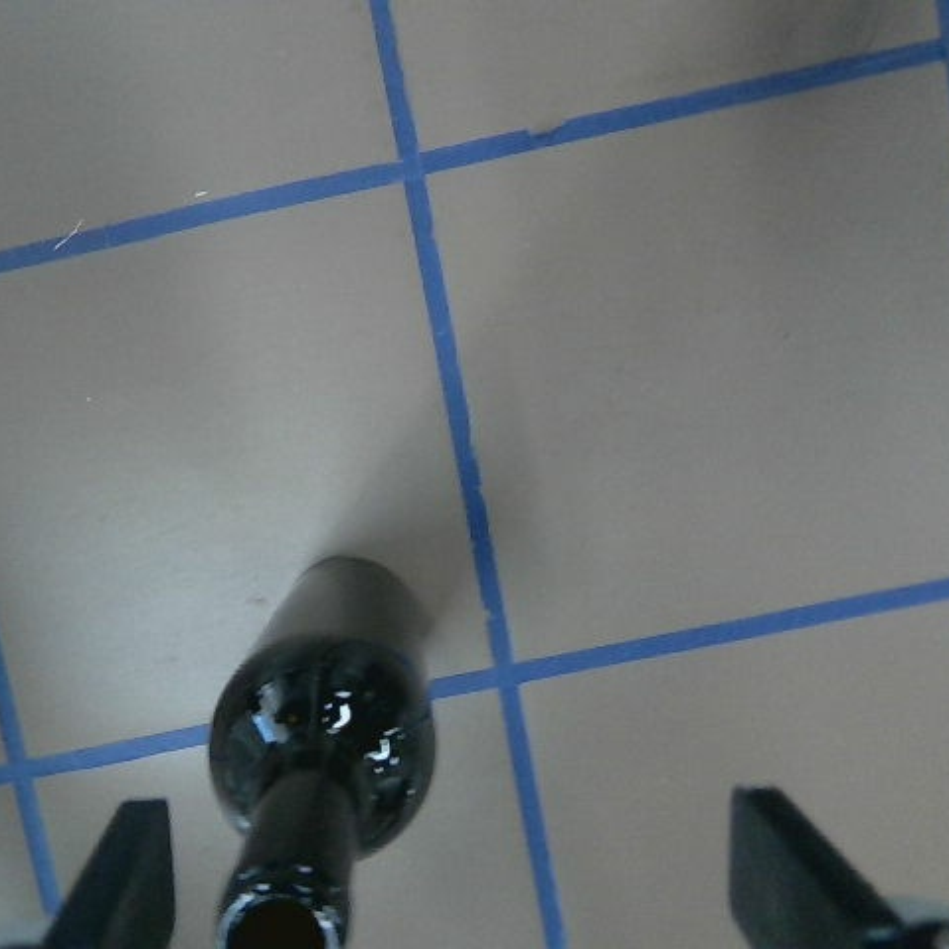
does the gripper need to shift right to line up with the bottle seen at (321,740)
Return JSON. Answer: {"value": false}
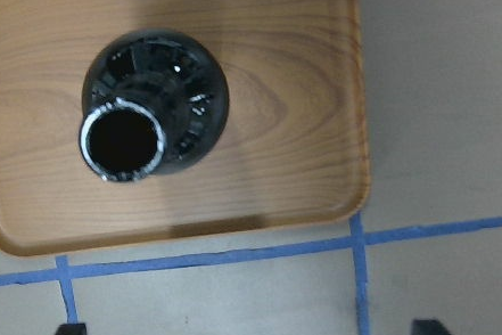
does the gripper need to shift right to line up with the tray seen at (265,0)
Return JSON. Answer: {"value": true}
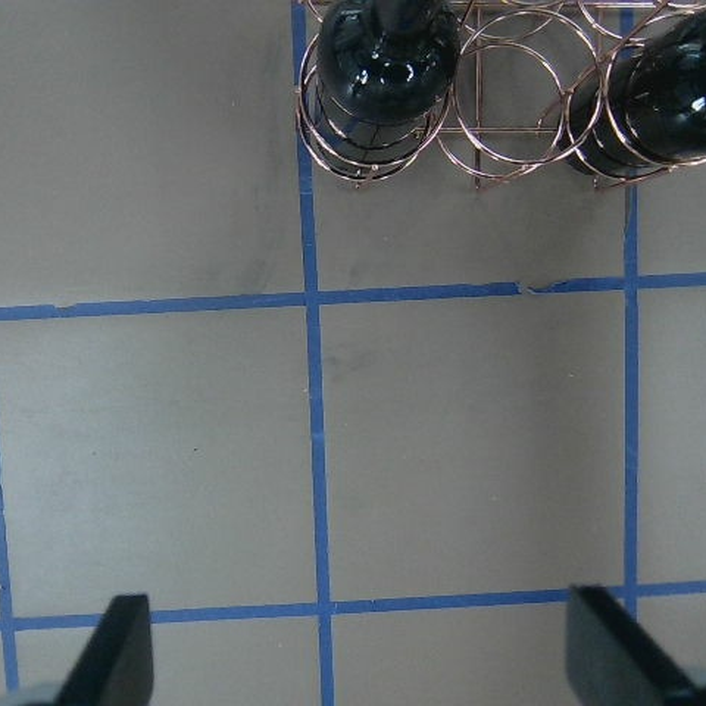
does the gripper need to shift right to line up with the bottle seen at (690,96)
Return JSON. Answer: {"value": true}
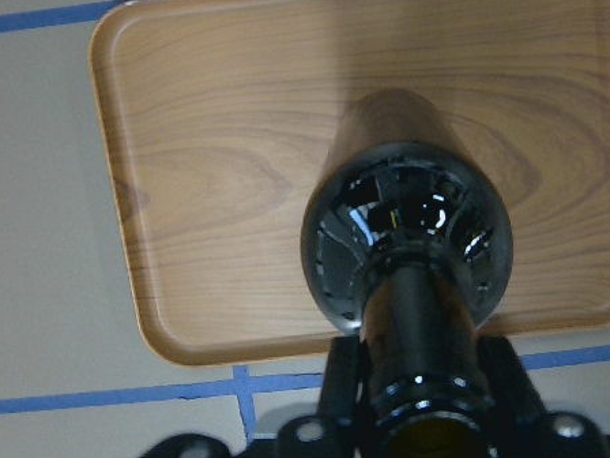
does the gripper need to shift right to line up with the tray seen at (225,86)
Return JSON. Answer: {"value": false}
